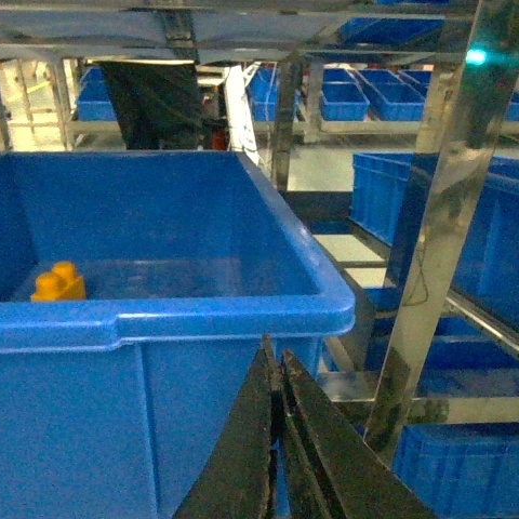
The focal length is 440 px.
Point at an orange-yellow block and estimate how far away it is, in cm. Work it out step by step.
Position in the image: (60, 283)
Opposite edges: (36, 282), (84, 280)
Apparent span = sqrt((84 - 36)**2 + (282 - 280)**2) = 48 px
Actual span ~ 5.7 cm
Depth = focal length * actual span / apparent span = 440 * 5.7 / 48 = 52.2 cm
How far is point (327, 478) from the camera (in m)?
0.066
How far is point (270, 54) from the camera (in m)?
0.800
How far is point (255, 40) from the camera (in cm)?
70.3
